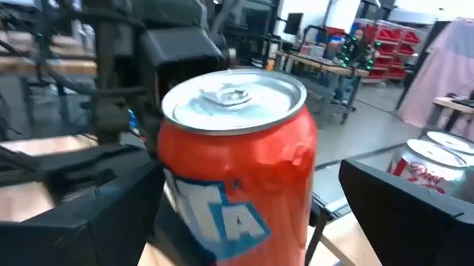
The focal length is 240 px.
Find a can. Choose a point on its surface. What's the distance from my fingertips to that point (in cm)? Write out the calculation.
Where the fingertips would meet: at (259, 171), depth ≈ 10.9 cm
Can: at (238, 137), depth ≈ 8.1 cm
Forward = object depth − fingertip depth = 8.1 − 10.9 = -2.8 cm
Right of the fingertips ≈ -1.0 cm
Down from the fingertips ≈ -1.6 cm
Distance = √(forward² + right² + down²) = √((-2.8)² + (-1.0)² + (-1.6)²) = 3.4 cm
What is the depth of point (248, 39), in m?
4.64
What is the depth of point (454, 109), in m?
2.28
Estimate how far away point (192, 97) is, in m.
0.10
